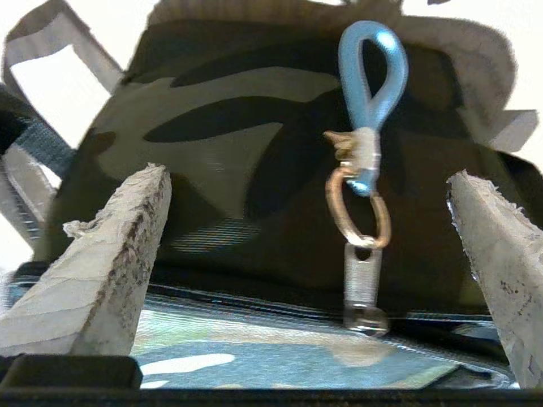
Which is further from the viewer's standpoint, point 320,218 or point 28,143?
point 28,143

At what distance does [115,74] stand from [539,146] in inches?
11.74

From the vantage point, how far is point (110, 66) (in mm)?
250

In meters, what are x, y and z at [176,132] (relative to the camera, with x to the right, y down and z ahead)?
(-0.042, -0.031, 0.161)

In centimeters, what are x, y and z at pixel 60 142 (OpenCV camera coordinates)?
(-17.2, -5.0, 30.0)

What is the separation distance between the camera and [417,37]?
8.15 inches

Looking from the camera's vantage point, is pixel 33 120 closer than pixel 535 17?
No

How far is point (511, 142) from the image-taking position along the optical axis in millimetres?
248

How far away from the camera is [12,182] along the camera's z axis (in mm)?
313

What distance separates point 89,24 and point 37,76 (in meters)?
0.062

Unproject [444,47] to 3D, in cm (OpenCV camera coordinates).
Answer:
(10.1, -9.1, 20.9)

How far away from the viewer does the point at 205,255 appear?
132mm

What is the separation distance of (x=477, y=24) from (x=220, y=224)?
18.0 centimetres

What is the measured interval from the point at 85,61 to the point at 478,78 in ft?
0.838

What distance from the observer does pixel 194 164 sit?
153 millimetres

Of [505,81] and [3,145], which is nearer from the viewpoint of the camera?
[505,81]

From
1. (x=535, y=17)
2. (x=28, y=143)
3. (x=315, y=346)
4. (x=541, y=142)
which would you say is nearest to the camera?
(x=315, y=346)

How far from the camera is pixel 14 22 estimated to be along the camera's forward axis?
232 millimetres

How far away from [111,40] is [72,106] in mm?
68

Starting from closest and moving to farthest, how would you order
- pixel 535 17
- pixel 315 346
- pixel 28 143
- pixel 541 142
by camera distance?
pixel 315 346
pixel 535 17
pixel 541 142
pixel 28 143

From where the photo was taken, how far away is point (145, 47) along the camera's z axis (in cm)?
21.9

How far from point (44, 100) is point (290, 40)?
7.48 inches

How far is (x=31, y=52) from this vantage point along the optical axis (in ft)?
0.806
